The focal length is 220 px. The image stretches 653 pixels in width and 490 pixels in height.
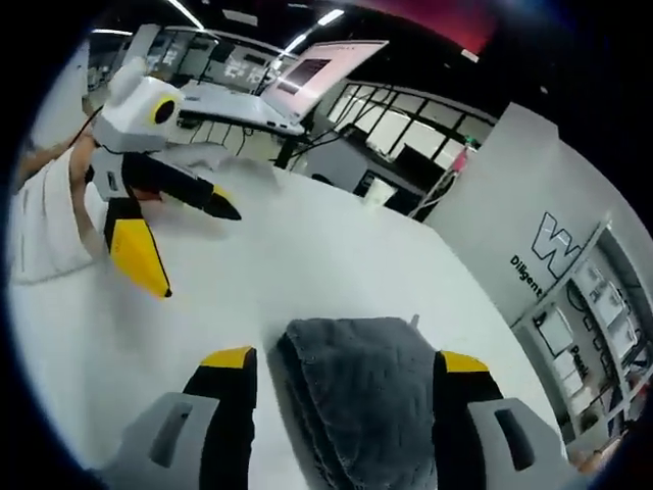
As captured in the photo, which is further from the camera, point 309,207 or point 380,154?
point 380,154

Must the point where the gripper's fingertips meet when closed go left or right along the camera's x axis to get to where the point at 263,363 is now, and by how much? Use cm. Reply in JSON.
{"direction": "left", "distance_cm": 7.5}

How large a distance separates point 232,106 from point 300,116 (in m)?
0.133

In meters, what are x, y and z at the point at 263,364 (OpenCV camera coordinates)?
(-0.064, 0.095, 0.160)

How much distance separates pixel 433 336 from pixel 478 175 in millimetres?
2560

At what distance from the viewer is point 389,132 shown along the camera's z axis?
4203mm

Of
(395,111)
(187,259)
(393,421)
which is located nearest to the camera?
(393,421)

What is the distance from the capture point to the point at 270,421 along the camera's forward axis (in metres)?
0.124

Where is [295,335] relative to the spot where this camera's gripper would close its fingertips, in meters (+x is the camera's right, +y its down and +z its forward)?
(-0.044, 0.005, 0.024)

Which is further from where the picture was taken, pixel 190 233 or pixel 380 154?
pixel 380 154

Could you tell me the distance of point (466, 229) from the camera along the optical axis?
2247mm

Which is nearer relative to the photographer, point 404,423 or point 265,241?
point 404,423

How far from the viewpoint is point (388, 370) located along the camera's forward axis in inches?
6.16

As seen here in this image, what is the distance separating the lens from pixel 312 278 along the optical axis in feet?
0.916

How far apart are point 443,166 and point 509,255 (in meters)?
2.001

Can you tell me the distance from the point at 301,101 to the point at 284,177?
0.642ft

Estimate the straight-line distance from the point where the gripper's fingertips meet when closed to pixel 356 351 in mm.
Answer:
41

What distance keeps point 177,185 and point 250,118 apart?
7.29 inches

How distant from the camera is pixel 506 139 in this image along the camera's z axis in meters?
1.711

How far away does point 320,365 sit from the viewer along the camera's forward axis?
0.134 meters

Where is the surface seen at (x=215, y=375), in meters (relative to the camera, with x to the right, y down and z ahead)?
(-0.052, 0.051, 0.071)

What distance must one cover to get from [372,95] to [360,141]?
3.295 m

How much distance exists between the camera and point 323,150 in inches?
103.36

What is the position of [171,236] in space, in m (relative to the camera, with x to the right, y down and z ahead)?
(-0.192, -0.021, 0.194)

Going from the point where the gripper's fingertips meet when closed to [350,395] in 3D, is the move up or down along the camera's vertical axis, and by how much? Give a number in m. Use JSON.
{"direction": "down", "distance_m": 0.040}

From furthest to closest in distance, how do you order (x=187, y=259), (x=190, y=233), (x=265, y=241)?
1. (x=265, y=241)
2. (x=190, y=233)
3. (x=187, y=259)

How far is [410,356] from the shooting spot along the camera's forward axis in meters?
0.179
